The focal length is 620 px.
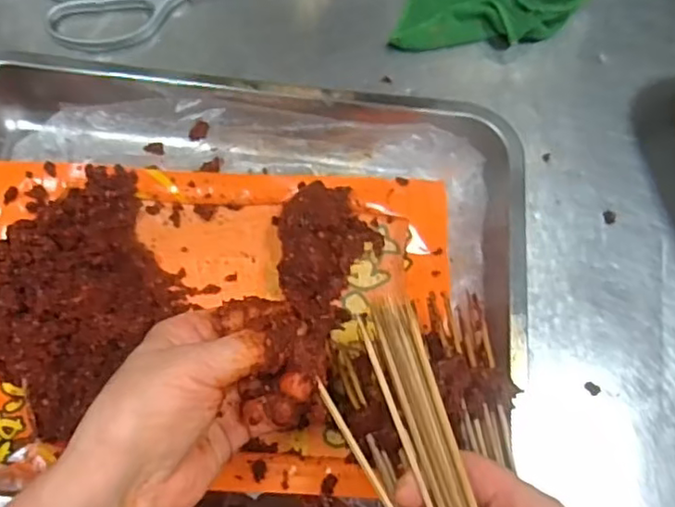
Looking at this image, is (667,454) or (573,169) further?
(573,169)

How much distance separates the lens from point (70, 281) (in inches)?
14.96

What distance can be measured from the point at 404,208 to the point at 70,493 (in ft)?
0.914

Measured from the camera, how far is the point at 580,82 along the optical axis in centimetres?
50.3

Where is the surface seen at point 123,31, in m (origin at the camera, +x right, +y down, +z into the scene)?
(-0.170, -0.176, 0.480)

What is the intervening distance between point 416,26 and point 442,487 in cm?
36.5

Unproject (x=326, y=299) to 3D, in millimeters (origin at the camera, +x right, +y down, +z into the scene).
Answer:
(-9, 31, 413)

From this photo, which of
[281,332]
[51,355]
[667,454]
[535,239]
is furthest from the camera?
[535,239]

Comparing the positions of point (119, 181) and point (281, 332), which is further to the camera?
point (119, 181)

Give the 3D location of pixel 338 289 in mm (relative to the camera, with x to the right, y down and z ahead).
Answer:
(-1, 24, 418)

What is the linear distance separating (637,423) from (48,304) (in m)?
0.380

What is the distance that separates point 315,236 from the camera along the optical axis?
0.411 m

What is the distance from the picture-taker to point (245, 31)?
0.487 m

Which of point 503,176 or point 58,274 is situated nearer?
point 58,274

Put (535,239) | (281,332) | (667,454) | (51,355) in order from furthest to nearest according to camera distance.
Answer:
(535,239), (667,454), (51,355), (281,332)

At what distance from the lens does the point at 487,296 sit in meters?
0.400

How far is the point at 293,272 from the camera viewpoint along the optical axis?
1.319 ft

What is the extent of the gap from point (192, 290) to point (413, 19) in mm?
282

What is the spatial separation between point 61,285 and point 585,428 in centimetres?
34.5

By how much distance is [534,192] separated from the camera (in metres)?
0.475

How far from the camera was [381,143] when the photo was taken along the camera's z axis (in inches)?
17.57

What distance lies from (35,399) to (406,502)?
223 millimetres

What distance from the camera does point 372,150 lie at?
0.449 m
